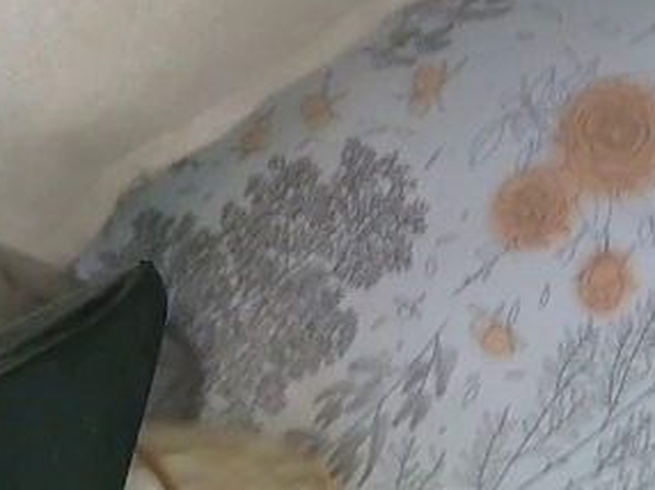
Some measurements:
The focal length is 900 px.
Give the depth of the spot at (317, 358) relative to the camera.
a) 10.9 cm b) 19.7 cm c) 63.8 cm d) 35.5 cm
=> d
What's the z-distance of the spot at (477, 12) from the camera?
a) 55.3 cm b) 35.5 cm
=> b
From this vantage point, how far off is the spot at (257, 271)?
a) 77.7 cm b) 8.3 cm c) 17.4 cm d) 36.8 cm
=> d
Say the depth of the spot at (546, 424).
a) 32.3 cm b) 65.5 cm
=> a
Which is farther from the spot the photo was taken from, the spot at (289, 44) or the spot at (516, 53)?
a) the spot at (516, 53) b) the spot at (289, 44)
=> a
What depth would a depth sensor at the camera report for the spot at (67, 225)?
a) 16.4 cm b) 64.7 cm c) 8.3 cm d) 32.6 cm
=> d
